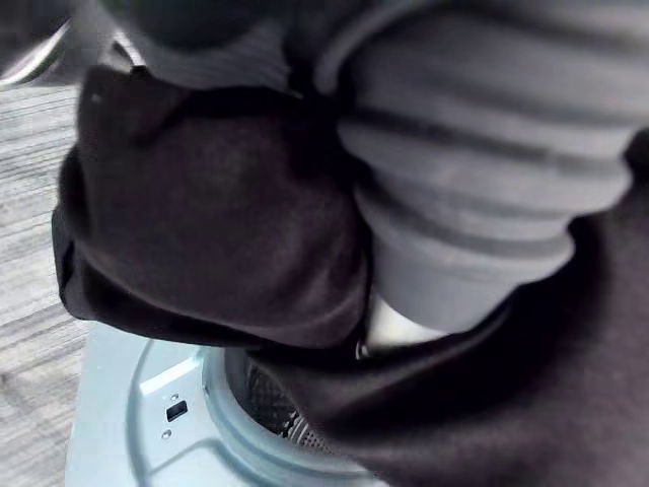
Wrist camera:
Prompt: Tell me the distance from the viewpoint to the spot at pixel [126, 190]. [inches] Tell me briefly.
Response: Looks like 2.5 inches.

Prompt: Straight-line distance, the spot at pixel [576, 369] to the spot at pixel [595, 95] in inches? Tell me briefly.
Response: Best guess: 2.2 inches.

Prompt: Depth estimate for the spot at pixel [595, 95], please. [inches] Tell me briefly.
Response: The camera is 1.6 inches from the spot at pixel [595, 95].

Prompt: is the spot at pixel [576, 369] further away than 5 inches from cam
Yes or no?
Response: no

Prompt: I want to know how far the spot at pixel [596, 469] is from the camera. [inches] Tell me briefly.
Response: Its depth is about 2.6 inches.

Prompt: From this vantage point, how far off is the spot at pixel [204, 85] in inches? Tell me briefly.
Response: Estimated at 2.5 inches.

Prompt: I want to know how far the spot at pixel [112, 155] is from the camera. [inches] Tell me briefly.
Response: Somewhere near 2.6 inches.

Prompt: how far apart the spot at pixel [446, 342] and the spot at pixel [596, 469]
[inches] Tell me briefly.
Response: Best guess: 1.5 inches.

